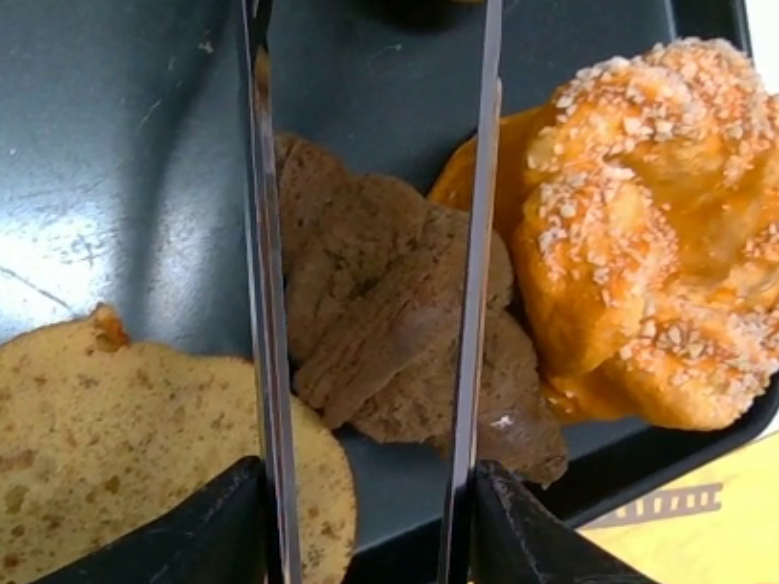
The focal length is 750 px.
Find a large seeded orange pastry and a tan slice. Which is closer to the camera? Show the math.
Large seeded orange pastry: at (684, 276), depth ≈ 23.8 cm
Tan slice: at (85, 429), depth ≈ 18.3 cm
Compare the depths: 18.3 < 23.8
Closer: tan slice
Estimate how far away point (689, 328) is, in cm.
20.4
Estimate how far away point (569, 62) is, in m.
0.284
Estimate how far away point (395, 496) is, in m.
0.255
